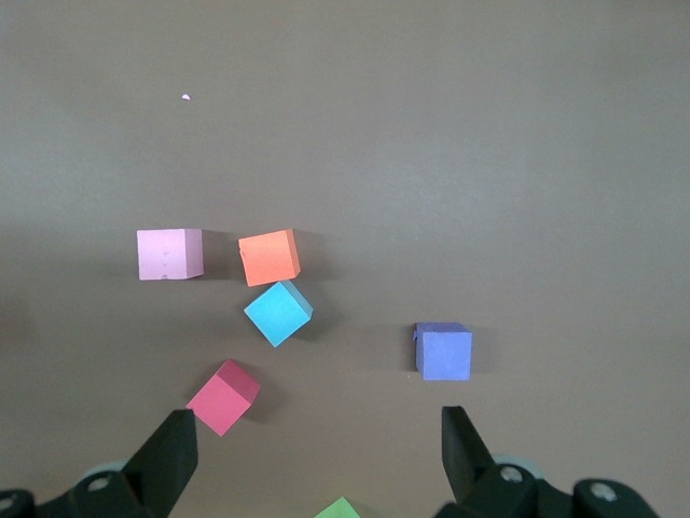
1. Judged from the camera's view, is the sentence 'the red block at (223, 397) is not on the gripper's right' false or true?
True
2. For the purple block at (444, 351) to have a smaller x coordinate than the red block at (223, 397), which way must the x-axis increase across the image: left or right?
Left
